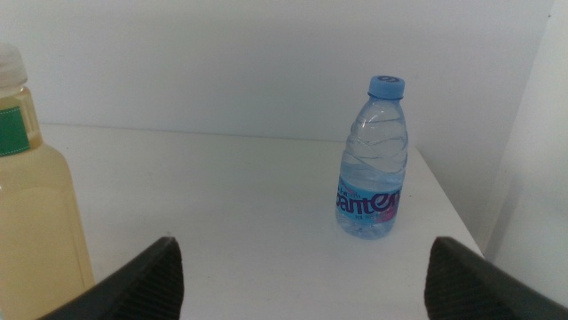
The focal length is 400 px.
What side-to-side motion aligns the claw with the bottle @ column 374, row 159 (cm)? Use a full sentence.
The arm's lateral step to align the jaws with the bottle @ column 374, row 159 is 7.5cm right.
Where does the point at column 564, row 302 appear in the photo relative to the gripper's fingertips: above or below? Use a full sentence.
In the photo, the point at column 564, row 302 is below the gripper's fingertips.
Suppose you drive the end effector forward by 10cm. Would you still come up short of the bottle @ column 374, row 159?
Yep.
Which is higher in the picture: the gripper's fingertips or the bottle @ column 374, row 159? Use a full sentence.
The bottle @ column 374, row 159 is higher in the picture.
